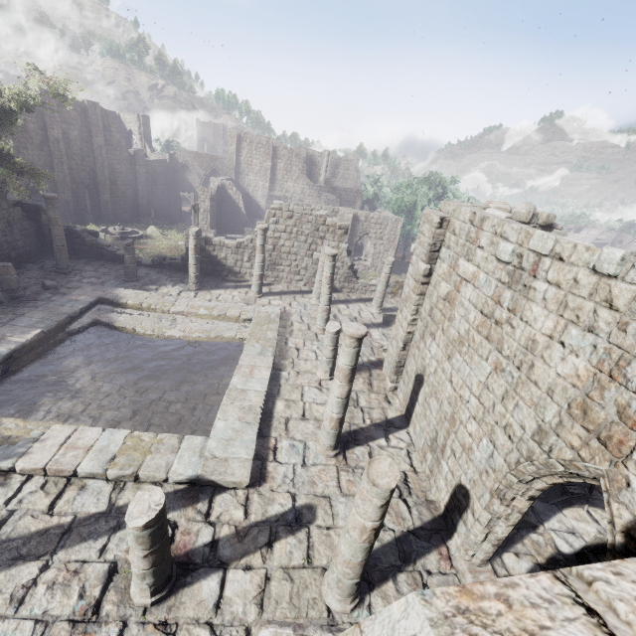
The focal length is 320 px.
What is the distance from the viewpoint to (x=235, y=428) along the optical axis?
8.87 meters

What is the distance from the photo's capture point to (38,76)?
52.1 ft

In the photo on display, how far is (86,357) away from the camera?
11.4 m

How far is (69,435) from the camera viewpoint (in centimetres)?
778

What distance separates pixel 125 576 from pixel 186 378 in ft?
20.4

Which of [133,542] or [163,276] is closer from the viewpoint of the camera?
[133,542]

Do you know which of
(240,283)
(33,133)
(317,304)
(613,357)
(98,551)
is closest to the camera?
(613,357)

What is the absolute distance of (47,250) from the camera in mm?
18781

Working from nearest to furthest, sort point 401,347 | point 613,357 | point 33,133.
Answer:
point 613,357
point 401,347
point 33,133

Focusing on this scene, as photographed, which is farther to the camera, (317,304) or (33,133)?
(33,133)

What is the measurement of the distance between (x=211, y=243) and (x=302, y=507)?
15963mm

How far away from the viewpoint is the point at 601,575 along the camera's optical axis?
94cm

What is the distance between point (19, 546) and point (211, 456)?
363cm

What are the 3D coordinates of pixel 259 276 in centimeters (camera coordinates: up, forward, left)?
(227, 1750, 320)

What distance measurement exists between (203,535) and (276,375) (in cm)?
581

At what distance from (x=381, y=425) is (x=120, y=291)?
13.4m

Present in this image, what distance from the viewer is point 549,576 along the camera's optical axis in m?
0.98

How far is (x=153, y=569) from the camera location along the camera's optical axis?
5.18m

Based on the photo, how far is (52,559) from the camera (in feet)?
19.1

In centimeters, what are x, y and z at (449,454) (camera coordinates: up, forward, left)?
(-342, 797, -330)

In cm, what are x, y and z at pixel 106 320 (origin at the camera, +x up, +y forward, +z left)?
(-11, 1399, 929)

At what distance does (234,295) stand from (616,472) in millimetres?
16518

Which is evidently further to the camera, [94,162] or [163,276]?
[94,162]
